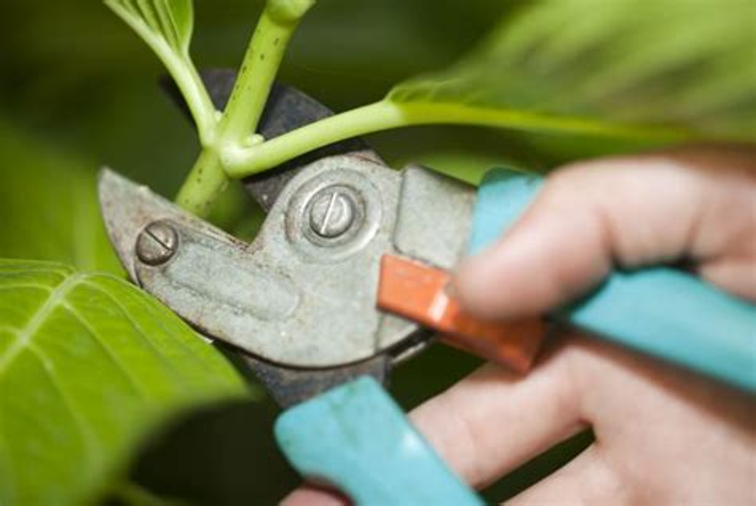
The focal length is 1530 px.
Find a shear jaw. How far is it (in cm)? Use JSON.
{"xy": [276, 267], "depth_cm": 33.8}
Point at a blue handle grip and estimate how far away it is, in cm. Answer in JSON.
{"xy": [367, 449], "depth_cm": 31.5}
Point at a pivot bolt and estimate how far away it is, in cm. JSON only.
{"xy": [332, 213], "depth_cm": 33.7}
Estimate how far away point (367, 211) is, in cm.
33.7
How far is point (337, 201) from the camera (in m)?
0.338
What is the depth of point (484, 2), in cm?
37.4
